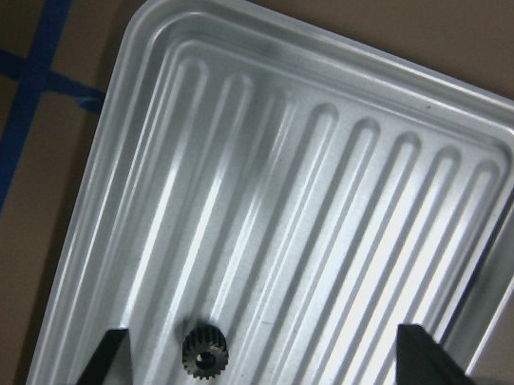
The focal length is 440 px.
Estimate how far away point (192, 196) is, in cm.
19.9
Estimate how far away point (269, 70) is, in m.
0.189
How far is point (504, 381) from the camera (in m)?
0.229
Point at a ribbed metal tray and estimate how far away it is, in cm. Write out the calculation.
Position in the image: (296, 189)
Opposite edges: (82, 186), (502, 305)
Size in pixels = √((502 - 82)² + (305 - 186)²) = 437 px
Real size ≈ 20.3 cm
Depth = focal length × real size / size in pixels = 440 × 20.3 / 437 = 20.4 cm
